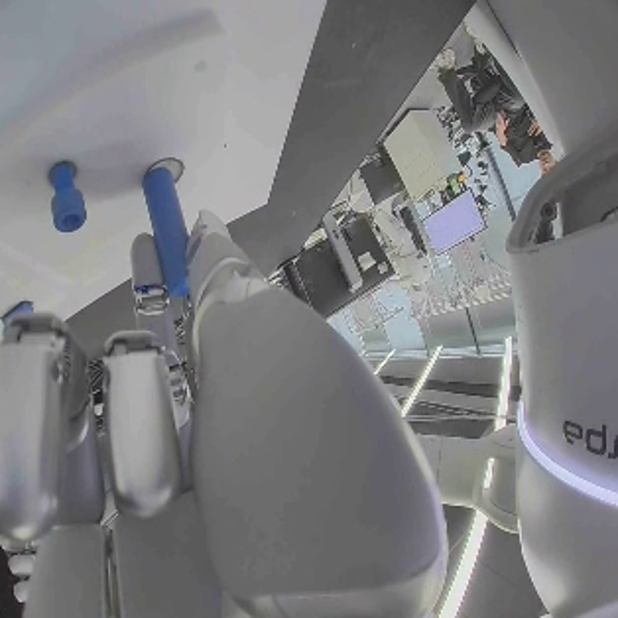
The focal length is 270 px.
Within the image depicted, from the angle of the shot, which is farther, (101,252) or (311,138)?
(311,138)

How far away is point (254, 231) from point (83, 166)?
8.84 inches

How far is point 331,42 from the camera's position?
114 mm

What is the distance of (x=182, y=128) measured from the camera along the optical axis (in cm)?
10.1

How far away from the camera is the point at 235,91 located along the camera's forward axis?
106 millimetres

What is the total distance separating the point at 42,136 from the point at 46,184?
21 mm

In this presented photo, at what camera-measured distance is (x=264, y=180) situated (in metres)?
0.206

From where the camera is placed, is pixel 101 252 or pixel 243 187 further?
pixel 243 187

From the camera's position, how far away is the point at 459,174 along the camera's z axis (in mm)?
2274

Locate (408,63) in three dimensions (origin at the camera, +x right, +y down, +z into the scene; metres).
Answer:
(0.082, -0.147, 0.168)

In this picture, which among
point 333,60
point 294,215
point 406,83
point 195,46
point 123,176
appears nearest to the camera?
point 195,46

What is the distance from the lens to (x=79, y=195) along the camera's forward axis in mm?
71

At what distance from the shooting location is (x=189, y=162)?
0.125 m

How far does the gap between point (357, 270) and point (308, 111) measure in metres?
1.171

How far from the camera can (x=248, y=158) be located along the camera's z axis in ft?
0.535

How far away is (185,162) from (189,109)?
1.23 inches

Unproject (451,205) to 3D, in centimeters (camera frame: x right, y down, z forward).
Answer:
(147.9, -83.3, 249.7)
